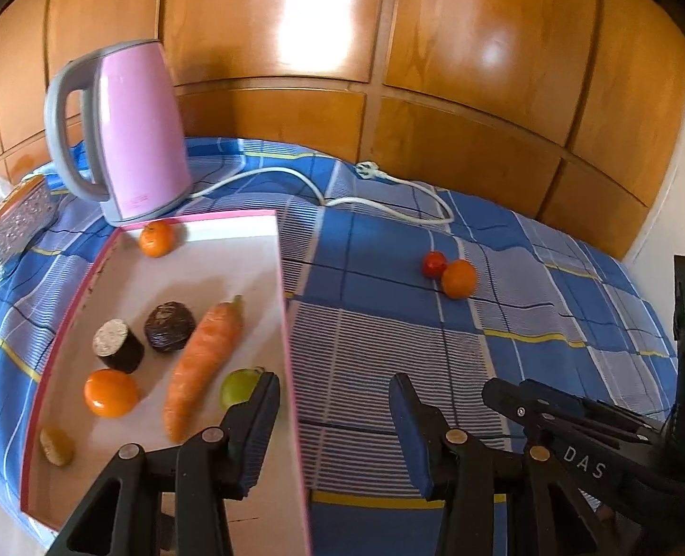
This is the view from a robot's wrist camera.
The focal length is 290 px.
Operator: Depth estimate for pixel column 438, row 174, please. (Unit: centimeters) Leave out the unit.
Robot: 47.4
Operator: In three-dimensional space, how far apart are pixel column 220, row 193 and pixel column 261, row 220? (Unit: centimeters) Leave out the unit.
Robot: 12.2
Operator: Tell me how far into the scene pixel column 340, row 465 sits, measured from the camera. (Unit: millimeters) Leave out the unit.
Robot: 145
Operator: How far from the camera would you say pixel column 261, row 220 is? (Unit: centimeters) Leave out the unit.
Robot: 28.4
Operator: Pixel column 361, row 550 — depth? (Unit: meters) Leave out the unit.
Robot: 0.105
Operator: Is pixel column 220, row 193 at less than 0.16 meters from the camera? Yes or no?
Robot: No.
